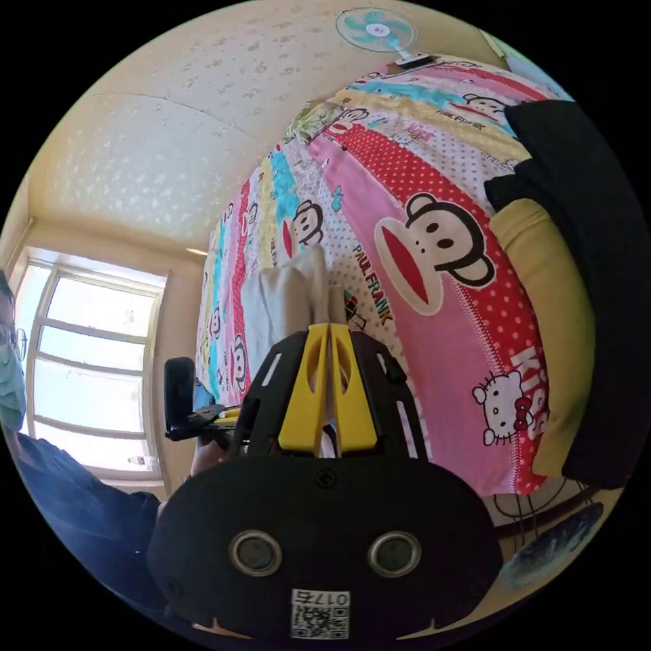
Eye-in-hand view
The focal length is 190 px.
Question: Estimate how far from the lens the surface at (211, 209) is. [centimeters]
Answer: Roughly 122.5 centimeters.

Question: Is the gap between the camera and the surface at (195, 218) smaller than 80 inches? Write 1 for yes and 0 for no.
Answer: 1

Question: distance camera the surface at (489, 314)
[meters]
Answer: The depth is 0.189 meters.

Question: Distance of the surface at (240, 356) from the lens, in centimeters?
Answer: That's 62.8 centimeters.

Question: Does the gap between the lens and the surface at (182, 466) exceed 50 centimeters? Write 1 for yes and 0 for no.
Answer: 1

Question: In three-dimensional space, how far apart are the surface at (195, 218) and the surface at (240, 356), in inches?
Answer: Roughly 58.9 inches.

